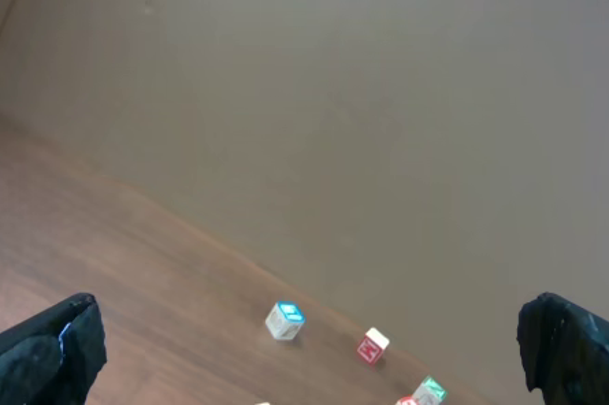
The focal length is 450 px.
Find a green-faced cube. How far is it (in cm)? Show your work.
Location: (285, 320)
Edges: (273, 335), (295, 305)
Size in pixels = sqrt((295 - 273)**2 + (335 - 305)**2) = 37 px
True size ~ 4.2 cm
Distance = focal length * true size / size in pixels = 450 * 4.2 / 37 = 51.1 cm
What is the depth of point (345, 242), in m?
0.64
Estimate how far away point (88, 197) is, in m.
0.57
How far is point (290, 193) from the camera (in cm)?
63.7
